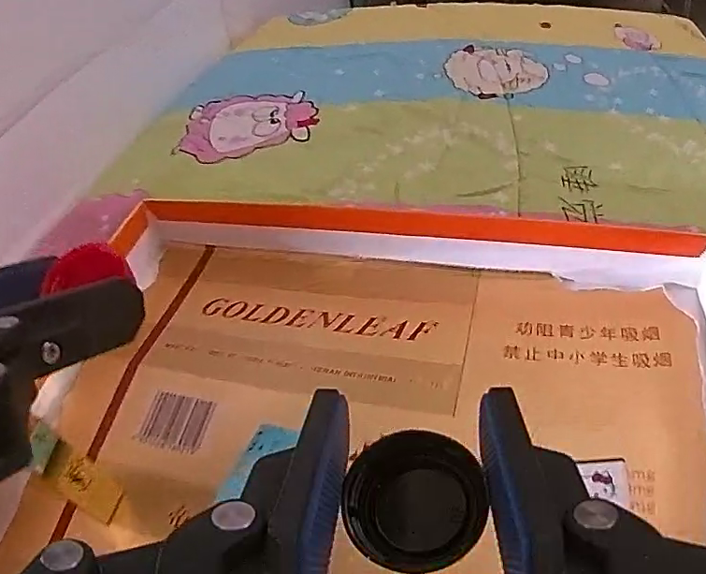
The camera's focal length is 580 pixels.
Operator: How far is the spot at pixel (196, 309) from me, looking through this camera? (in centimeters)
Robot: Somewhere near 28.6 cm.
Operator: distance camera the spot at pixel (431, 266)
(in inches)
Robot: Roughly 11.1 in from the viewpoint.
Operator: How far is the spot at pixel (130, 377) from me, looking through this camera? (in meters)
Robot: Its depth is about 0.257 m.
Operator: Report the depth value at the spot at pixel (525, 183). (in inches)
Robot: Its depth is about 12.8 in.
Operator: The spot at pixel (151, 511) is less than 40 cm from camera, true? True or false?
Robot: True
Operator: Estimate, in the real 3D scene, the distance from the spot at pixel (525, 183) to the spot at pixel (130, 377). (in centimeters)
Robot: It's about 24.2 cm.
